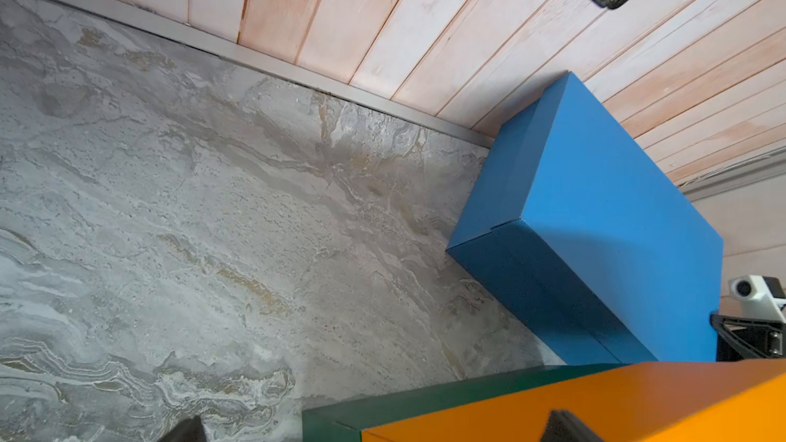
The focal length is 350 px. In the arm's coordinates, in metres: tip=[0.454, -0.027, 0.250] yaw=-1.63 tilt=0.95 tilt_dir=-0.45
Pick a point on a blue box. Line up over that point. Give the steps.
Blue box: pixel (582, 238)
Spot straight below the gripper: (242, 396)
Error right in the image ≈ 0.301 m
Error up in the image ≈ 0.137 m
Image right, in the arm's axes = (cos(yaw), sin(yaw)) = (cos(-1.63), sin(-1.63)) = (-0.059, -0.998)
Image up, in the arm's axes = (-sin(yaw), cos(yaw)) = (0.998, -0.059)
Move = error right × image right + error up × image up = 0.301 × (-0.059, -0.998) + 0.137 × (0.998, -0.059) = (0.119, -0.308) m
Target = tip + move = (0.454, -0.027) + (0.119, -0.308) = (0.573, -0.335) m
Length of the move = √(0.119² + (-0.308)²) = 0.330 m
Already lined up (within 0.02 m)? 0.330 ≥ 0.02, so no
